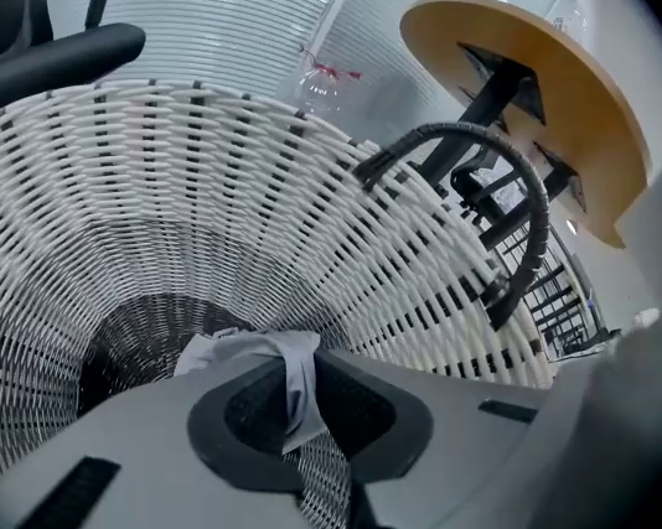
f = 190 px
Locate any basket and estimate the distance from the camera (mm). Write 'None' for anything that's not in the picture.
(156, 186), 120 mm

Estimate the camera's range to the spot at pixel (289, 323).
around 236 mm

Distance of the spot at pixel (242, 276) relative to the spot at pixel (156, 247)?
around 115 mm

